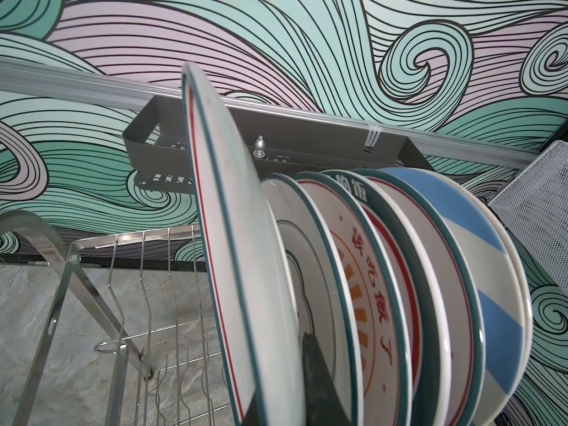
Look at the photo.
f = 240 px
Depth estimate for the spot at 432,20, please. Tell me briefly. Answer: Around 322 millimetres.
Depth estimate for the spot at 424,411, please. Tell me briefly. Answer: Around 110 millimetres.
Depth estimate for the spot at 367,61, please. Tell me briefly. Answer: Around 353 millimetres.
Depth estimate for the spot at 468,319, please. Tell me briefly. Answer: Around 120 millimetres.
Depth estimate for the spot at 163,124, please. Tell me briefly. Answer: Around 363 millimetres.
